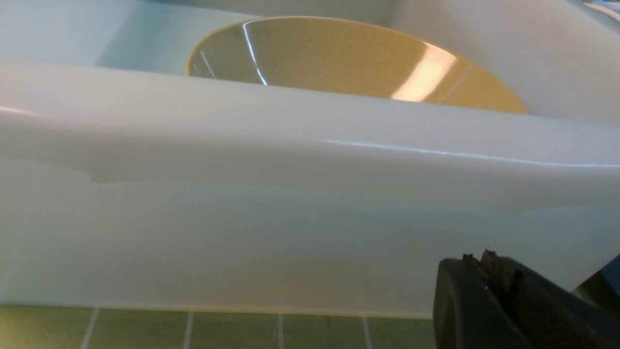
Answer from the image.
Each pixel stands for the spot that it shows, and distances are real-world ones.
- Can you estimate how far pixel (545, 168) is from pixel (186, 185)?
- 0.122 meters
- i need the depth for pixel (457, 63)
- 0.367 meters
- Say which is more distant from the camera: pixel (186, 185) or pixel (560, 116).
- pixel (560, 116)
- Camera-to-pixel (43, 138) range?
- 0.129 meters
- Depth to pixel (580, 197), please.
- 0.159 meters
